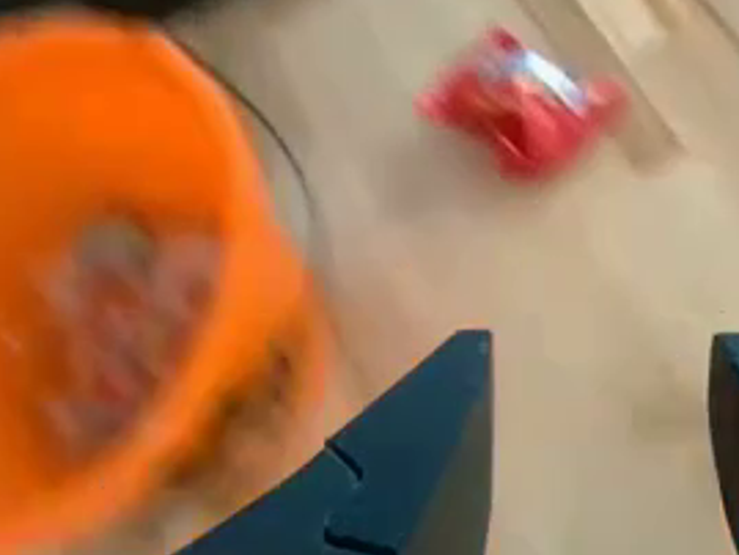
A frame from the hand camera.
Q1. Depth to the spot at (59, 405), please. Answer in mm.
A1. Roughly 368 mm.

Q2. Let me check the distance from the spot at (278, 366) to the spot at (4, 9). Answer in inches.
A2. Just about 11.6 in.

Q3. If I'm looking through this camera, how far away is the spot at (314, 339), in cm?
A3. Maybe 36.6 cm.

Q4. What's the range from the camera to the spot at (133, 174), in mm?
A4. I'd estimate 367 mm.

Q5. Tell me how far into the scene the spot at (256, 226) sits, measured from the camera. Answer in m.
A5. Approximately 0.260 m.

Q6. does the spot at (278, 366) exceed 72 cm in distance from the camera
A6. No

